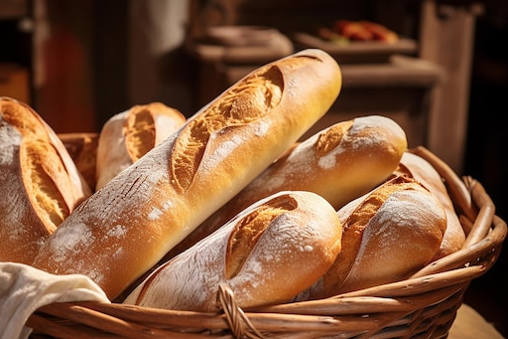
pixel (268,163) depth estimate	1.18 m
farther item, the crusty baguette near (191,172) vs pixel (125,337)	the crusty baguette near (191,172)
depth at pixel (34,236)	1.10 m
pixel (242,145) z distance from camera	1.15 m
